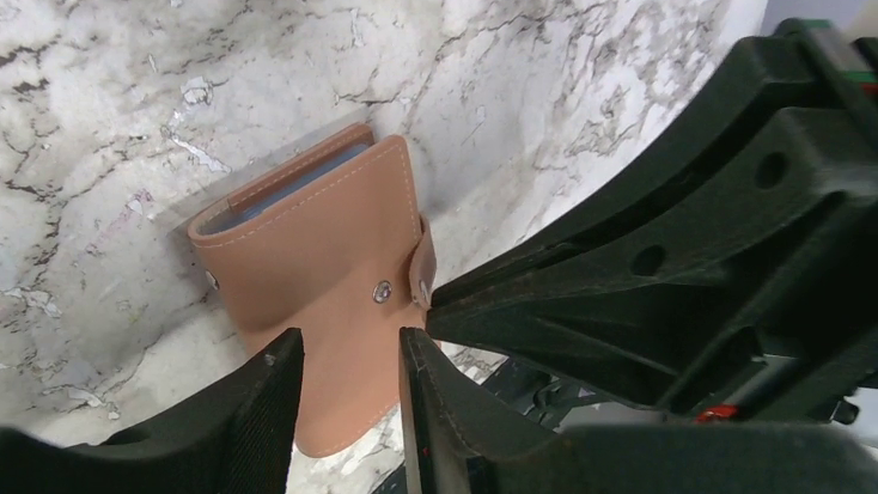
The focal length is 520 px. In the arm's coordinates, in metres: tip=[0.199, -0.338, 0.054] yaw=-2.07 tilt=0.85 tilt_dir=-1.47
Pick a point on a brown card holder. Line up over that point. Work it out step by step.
Brown card holder: at (319, 266)
Where the gripper would land: (300, 308)
Error right in the image: about 0.008 m
Error up in the image: about 0.012 m
Image right, in the arm's axes = (cos(yaw), sin(yaw)) = (cos(-2.07), sin(-2.07)) = (-0.479, -0.878)
Image up, in the arm's axes = (-sin(yaw), cos(yaw)) = (0.878, -0.479)
Move = error right * image right + error up * image up = 0.008 * (-0.479, -0.878) + 0.012 * (0.878, -0.479) = (0.007, -0.013) m
New position = tip + move = (0.199, -0.338) + (0.007, -0.013) = (0.206, -0.351) m
Length of the move = sqrt(0.007^2 + (-0.013)^2) = 0.015 m
Lined up before moving (within 0.02 m)? 0.015 < 0.02, so yes
